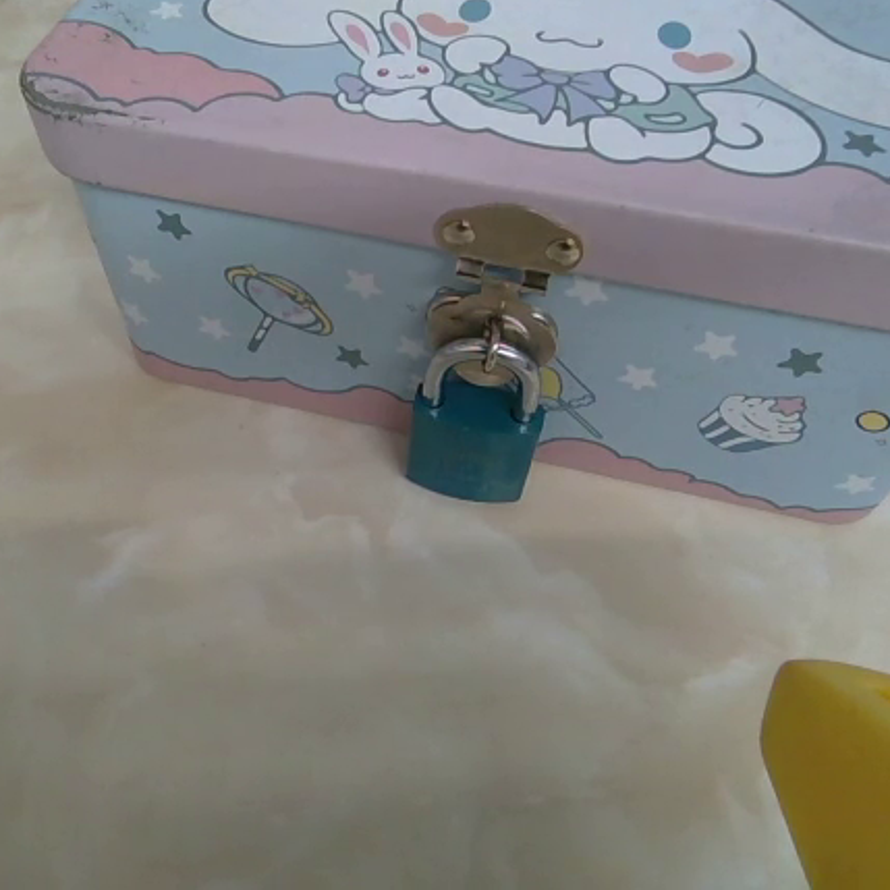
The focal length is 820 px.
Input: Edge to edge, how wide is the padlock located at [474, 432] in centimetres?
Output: 2.5 cm
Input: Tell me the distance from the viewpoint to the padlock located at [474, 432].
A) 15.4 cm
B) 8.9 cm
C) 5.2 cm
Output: A
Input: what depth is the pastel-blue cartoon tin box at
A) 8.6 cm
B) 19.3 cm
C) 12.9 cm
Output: C
